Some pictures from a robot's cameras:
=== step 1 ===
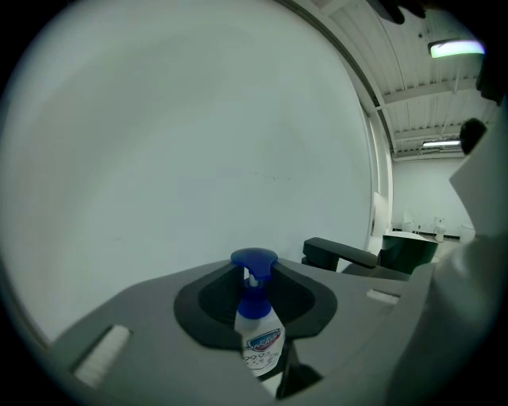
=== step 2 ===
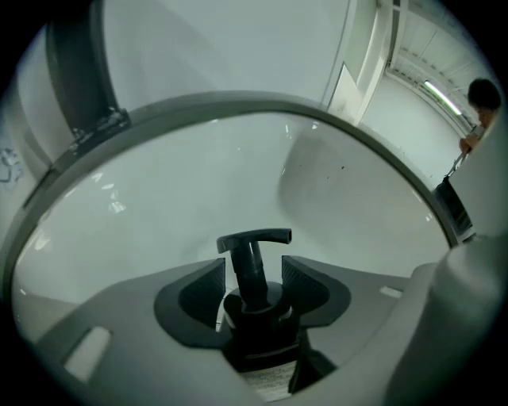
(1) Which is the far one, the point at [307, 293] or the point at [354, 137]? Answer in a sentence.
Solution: Of the two, the point at [307, 293] and the point at [354, 137], the farther is the point at [354, 137].
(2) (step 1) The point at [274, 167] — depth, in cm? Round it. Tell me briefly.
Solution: The point at [274, 167] is at a depth of 17 centimetres.
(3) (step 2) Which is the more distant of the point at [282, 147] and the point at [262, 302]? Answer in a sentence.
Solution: Depth comparison of the point at [282, 147] and the point at [262, 302]: the farther is the point at [282, 147].
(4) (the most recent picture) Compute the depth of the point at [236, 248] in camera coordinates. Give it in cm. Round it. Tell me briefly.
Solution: The point at [236, 248] sits 9 centimetres from the camera.
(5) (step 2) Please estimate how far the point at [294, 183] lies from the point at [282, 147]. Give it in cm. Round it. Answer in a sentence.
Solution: The straight-line distance between the point at [294, 183] and the point at [282, 147] is 5 centimetres.
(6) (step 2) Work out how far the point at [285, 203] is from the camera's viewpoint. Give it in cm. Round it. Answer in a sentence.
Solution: The point at [285, 203] has a depth from the camera of 16 centimetres.
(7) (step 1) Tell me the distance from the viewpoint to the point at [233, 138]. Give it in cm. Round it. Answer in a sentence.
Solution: From the lens, the point at [233, 138] is about 14 centimetres away.
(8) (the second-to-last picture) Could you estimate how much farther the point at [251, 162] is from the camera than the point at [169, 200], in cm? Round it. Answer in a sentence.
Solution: From the viewpoint, the point at [251, 162] is farther than the point at [169, 200] by approximately 4 centimetres.
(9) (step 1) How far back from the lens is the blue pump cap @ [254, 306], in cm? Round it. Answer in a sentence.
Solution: The distance from the camera to the blue pump cap @ [254, 306] is 9 centimetres.
